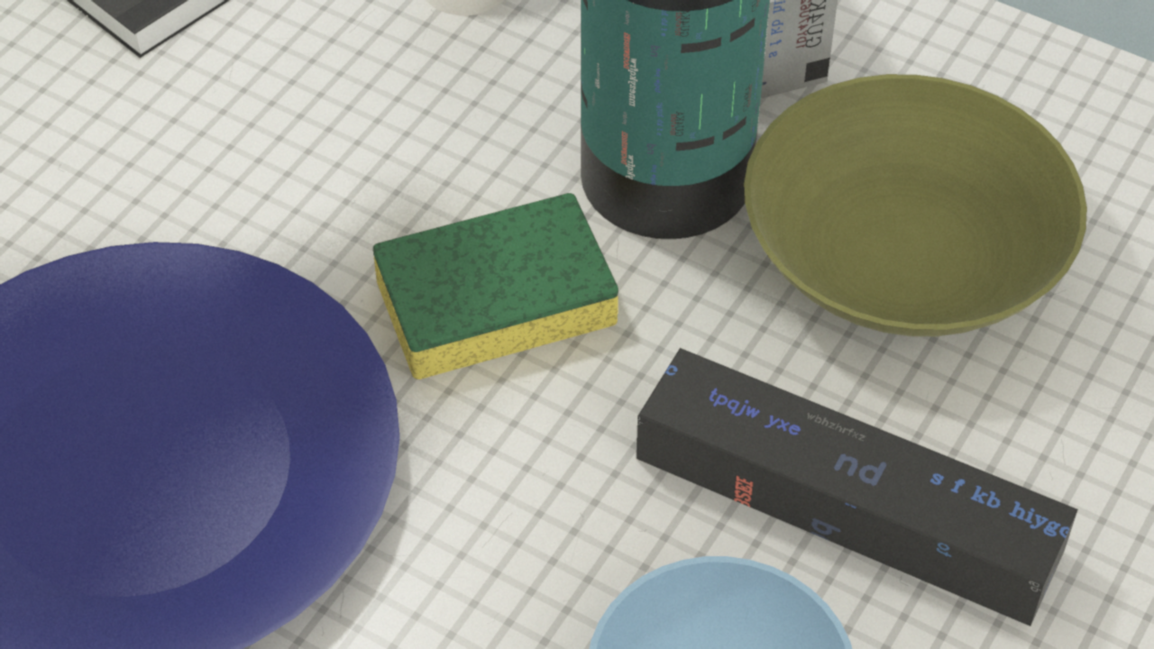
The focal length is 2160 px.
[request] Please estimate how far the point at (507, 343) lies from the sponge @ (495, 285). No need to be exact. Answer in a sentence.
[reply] The Euclidean distance from the point at (507, 343) to the sponge @ (495, 285) measures 3 cm.
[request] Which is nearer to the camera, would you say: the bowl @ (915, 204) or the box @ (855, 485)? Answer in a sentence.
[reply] From the camera's viewpoint, the closer of the bowl @ (915, 204) and the box @ (855, 485) is the box.
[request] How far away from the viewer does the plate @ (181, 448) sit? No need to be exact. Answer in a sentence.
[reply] From where the picture was taken, the plate @ (181, 448) is about 99 cm away.
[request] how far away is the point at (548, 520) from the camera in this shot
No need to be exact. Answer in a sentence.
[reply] The camera sees the point at (548, 520) at a depth of 97 cm.
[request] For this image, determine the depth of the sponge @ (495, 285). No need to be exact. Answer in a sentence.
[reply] Looking through the camera, the sponge @ (495, 285) is about 102 cm away.
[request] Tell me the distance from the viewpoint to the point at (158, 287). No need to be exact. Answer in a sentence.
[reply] The image puts the point at (158, 287) at a depth of 104 cm.
